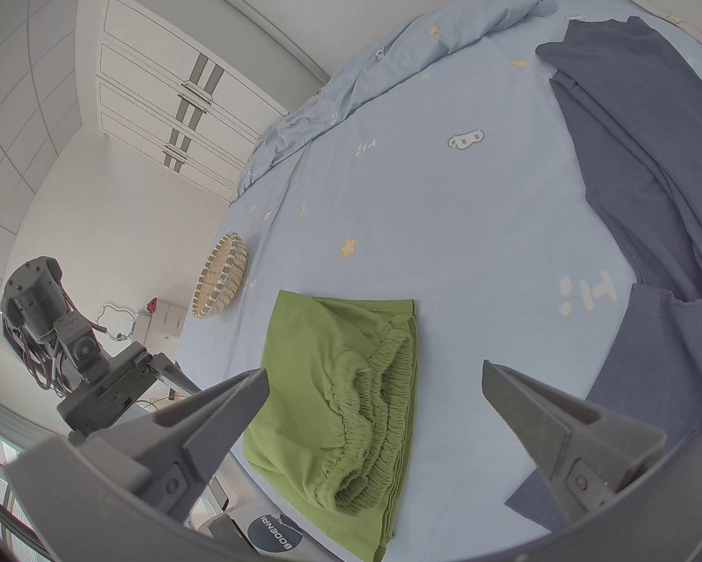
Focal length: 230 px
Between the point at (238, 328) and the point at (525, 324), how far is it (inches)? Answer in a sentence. The point at (238, 328) lies at a distance from the point at (525, 324) of about 22.8 in.
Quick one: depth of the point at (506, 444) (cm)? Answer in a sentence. In camera coordinates, the point at (506, 444) has a depth of 14.1 cm.
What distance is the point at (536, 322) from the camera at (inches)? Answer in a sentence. Along the camera's viewing axis, the point at (536, 322) is 6.2 in out.
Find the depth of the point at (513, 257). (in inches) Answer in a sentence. The point at (513, 257) is at a depth of 7.3 in.
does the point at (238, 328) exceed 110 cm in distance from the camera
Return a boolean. false
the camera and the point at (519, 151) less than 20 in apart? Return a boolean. true
